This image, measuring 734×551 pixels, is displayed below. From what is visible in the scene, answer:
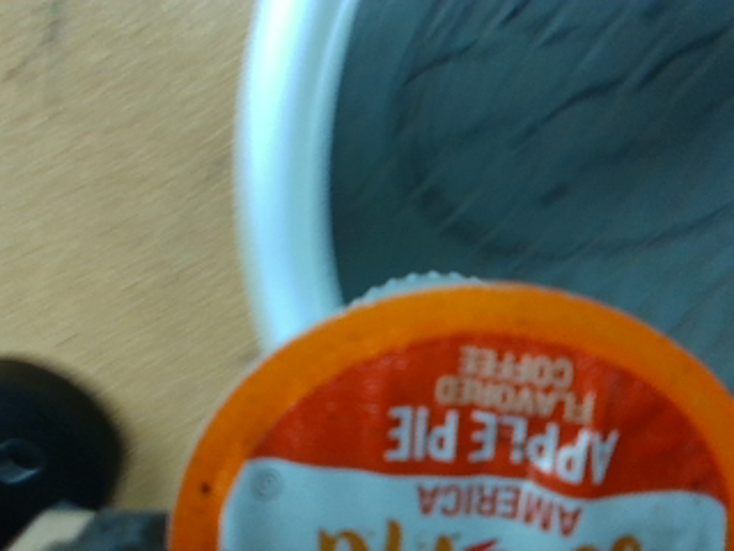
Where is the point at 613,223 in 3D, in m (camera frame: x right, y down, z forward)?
(0.052, -0.011, 0.155)

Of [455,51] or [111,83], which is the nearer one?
[455,51]

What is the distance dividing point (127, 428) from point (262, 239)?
1.073 feet

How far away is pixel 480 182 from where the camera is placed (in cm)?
15.4

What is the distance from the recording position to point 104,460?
41.6 cm

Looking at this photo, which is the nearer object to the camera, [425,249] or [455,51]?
[455,51]

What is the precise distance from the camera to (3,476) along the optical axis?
429 mm

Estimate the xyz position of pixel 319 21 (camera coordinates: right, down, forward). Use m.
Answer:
(-0.012, -0.050, 0.138)

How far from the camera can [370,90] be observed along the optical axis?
5.81 inches

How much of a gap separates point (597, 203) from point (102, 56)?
267 mm

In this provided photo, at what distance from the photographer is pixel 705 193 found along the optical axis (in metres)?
0.150

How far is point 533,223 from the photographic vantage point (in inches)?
6.18

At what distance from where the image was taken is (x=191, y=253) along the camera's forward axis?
14.73 inches

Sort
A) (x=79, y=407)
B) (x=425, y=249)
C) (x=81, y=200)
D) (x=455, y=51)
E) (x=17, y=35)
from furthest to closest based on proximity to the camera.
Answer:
(x=79, y=407), (x=81, y=200), (x=17, y=35), (x=425, y=249), (x=455, y=51)

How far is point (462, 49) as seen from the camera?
14.2 cm

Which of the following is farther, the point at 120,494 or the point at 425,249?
the point at 120,494

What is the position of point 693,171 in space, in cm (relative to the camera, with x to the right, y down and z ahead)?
(6.6, -2.2, 14.8)

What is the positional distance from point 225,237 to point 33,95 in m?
0.114

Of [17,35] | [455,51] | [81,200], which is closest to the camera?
[455,51]

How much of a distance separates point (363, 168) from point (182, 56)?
0.208 metres

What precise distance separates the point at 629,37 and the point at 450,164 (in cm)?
4.3

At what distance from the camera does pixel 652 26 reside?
0.447 ft

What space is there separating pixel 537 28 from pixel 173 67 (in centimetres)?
23.5
